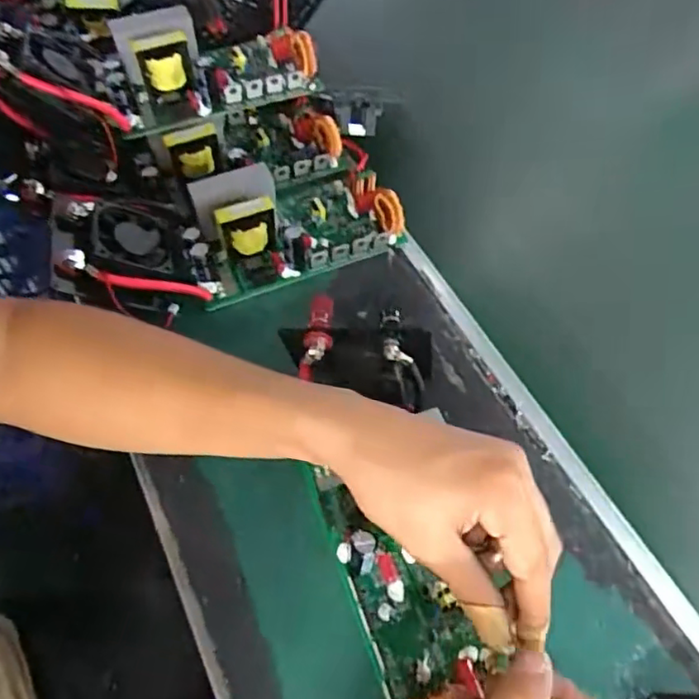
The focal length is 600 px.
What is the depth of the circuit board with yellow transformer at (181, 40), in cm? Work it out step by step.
Endpoints: (132, 86), (282, 43)
Real size ~ 14.6 cm
Size in the image = sqrt((282 - 132)**2 + (86 - 43)**2) = 156 px
Depth = focal length * real size / size in the image = 600 * 14.6 / 156 = 56.2 cm
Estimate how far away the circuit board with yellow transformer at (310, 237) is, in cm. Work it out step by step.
Endpoints: (217, 258), (401, 202)
Real size ~ 17.1 cm
Size in the image = sqrt((401 - 217)**2 + (258 - 202)**2) = 192 px
Depth = focal length * real size / size in the image = 600 * 17.1 / 192 = 53.4 cm
